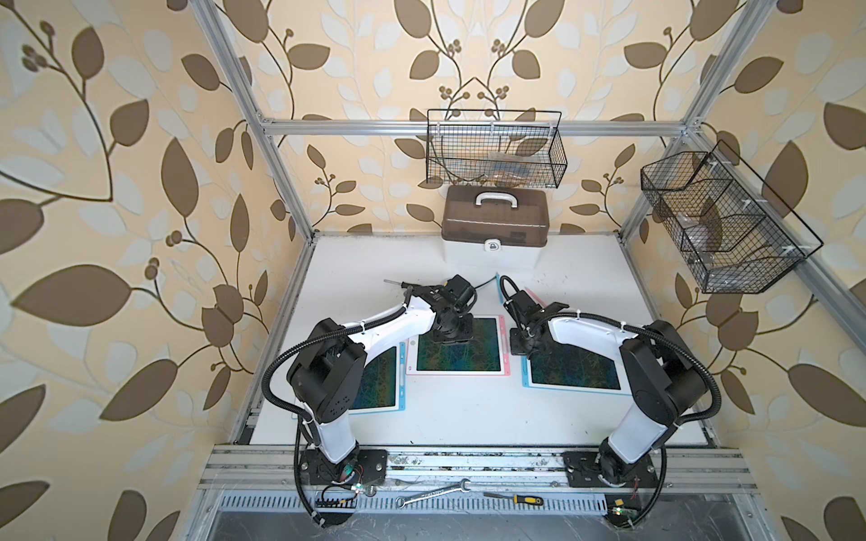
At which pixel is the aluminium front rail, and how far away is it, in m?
(683, 468), 0.774 m
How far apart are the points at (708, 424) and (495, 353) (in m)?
0.577
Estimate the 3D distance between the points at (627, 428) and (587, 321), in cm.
20.1
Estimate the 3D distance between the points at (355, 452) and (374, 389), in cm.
20.9
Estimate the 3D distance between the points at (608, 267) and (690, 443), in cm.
54.4
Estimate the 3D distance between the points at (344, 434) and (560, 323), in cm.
45.3
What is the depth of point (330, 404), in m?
0.463
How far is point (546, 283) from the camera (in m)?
1.099
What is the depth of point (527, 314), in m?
0.755
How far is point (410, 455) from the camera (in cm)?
78.6
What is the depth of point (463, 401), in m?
0.862
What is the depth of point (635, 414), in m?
0.557
